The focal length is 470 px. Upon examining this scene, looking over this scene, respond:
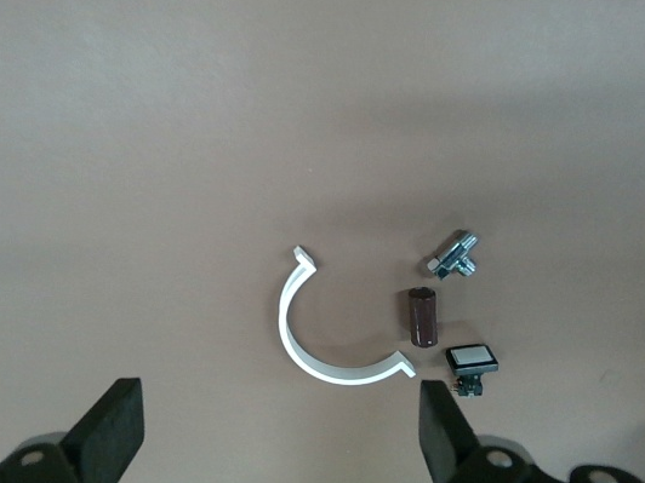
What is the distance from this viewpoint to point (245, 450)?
0.584 m

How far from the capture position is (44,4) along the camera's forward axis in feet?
1.361

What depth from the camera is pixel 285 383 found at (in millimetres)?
557

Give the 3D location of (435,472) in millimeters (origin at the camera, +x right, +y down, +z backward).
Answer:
(32, 65, -134)

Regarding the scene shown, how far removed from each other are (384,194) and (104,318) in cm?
33.7

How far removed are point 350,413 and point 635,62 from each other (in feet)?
1.605

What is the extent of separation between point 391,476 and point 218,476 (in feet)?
0.719

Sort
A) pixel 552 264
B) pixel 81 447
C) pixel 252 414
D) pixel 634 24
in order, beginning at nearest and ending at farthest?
pixel 81 447 < pixel 634 24 < pixel 552 264 < pixel 252 414

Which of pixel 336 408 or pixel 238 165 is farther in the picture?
pixel 336 408

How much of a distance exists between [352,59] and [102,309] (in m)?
0.375

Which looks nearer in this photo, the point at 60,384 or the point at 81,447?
the point at 81,447

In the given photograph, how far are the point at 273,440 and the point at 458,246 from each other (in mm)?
325

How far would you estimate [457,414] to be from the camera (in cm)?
12.9

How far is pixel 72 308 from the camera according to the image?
1.672 ft

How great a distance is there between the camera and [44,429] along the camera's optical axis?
0.556 m

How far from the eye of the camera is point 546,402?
0.591 metres

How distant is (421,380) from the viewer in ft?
1.856

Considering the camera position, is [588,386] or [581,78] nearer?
[581,78]

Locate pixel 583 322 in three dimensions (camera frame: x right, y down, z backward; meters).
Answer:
(0.306, 0.095, -0.558)

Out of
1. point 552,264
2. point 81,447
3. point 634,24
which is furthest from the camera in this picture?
point 552,264

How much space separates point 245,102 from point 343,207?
146 mm

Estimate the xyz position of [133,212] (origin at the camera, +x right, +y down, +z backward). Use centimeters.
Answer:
(-19.6, -3.0, -48.1)

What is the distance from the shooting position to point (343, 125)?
468 mm
